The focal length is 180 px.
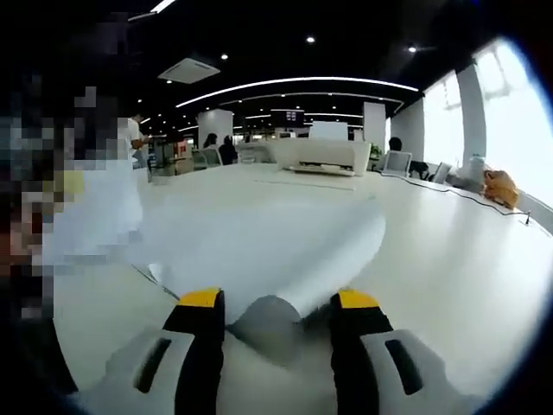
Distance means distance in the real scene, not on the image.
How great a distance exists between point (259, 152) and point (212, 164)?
2144 millimetres

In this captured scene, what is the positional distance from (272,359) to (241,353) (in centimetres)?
1.7

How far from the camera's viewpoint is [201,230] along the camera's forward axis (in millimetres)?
220

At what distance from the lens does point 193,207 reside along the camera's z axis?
0.319 metres

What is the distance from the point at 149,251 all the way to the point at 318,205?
0.275 metres

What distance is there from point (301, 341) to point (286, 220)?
18.0 cm

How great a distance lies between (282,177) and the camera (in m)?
0.616

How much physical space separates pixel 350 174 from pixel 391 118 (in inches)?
246.49

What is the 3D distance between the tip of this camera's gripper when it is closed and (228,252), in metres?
0.076

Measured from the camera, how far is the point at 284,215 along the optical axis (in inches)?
10.78

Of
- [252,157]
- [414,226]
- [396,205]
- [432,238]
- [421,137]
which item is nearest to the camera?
[432,238]

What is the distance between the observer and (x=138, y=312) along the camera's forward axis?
8.6cm

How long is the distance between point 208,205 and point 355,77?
4252mm

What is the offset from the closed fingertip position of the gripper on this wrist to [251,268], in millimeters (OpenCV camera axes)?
(-32, -7, 20)

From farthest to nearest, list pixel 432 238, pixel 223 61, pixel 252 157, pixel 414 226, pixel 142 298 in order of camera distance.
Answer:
1. pixel 223 61
2. pixel 252 157
3. pixel 414 226
4. pixel 432 238
5. pixel 142 298

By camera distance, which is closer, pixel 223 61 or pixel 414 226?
pixel 414 226

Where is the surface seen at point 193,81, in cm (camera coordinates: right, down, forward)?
(-171.9, -267.4, 279.0)

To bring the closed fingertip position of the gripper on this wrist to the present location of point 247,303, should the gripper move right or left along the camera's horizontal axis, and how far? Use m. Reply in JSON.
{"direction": "left", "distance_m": 0.030}

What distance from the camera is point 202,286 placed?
0.121 m

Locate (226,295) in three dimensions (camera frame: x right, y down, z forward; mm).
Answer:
(-35, 59, 115)

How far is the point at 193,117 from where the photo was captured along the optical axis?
15.987ft

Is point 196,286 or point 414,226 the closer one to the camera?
point 196,286

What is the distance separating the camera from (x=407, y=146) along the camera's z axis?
3919 millimetres

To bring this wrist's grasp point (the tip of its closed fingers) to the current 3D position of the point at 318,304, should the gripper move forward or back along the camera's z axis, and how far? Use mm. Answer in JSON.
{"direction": "back", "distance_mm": 33}

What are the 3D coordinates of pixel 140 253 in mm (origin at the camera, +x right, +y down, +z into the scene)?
(-154, 49, 159)

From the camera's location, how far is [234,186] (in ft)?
1.635

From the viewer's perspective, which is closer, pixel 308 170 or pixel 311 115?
pixel 308 170
